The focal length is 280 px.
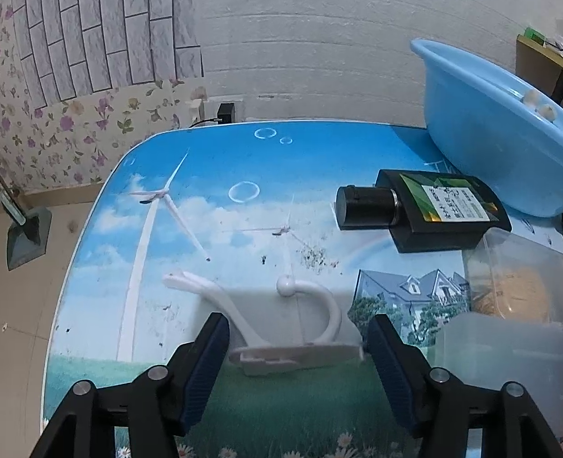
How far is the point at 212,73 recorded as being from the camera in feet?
2.116

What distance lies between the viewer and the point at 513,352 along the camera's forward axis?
0.080m

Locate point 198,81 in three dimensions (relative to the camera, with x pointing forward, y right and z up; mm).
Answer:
(660, -229, 403)

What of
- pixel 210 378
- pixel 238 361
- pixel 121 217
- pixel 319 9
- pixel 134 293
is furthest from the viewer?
pixel 319 9

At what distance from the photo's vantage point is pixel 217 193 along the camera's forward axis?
0.187m

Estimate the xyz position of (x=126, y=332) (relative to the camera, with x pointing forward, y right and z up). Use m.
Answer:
(0.121, -0.081, -0.052)

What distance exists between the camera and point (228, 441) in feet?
0.292

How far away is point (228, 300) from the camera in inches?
5.30

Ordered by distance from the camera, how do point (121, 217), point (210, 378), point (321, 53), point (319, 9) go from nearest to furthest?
point (210, 378) → point (121, 217) → point (319, 9) → point (321, 53)

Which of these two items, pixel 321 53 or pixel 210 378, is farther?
pixel 321 53

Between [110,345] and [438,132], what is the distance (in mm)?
289

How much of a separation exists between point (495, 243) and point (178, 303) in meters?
0.175

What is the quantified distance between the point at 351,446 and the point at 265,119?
79.0 cm

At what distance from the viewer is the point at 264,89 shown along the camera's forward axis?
0.688 metres

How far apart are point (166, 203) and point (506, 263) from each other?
215mm

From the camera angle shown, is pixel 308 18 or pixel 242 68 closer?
pixel 308 18

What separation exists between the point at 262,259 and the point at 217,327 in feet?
0.179

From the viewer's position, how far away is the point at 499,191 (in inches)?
6.87

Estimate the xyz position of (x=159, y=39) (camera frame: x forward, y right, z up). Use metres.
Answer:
(0.547, -0.321, 0.496)

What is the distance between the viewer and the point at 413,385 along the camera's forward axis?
0.066m

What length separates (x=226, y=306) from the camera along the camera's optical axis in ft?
0.433

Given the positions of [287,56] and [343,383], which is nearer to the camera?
[343,383]

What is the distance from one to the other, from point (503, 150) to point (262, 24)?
0.627m
